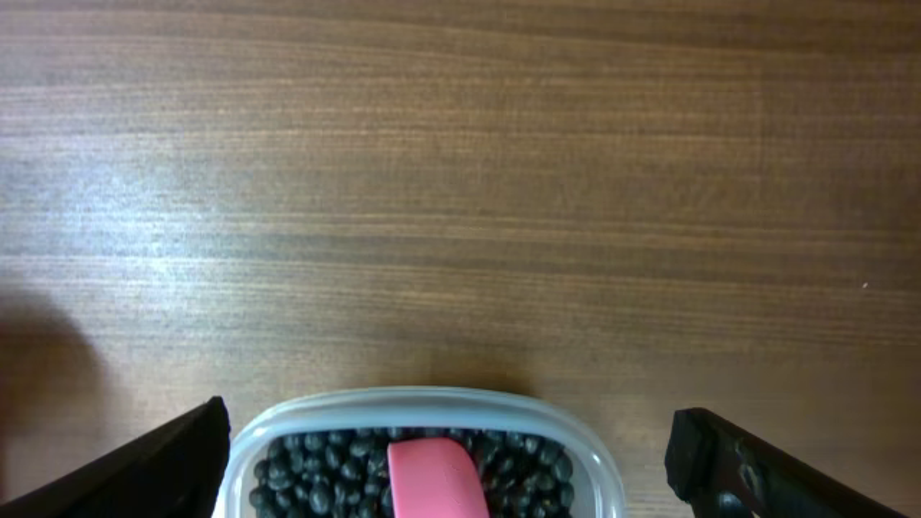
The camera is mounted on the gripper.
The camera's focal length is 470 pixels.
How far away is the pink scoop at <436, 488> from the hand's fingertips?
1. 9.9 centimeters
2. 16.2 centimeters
1
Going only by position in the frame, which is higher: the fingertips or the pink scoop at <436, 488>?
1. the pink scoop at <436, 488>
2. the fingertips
2
